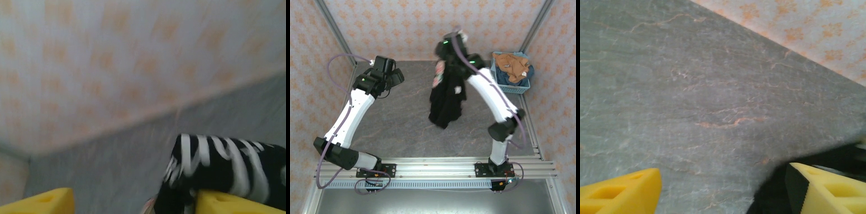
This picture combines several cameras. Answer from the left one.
For alignment with the black t-shirt at pixel (231, 165), how should the TCP move across and up or down in its own frame?
1. 0.04 m to the right and 0.02 m up
2. 0.04 m to the left and 0.02 m up
Answer: 1. 0.04 m to the right and 0.02 m up
Please report the distance between the lens and the black t-shirt at pixel (231, 165).
1. 0.15 m
2. 0.09 m
3. 0.25 m
Answer: 2. 0.09 m
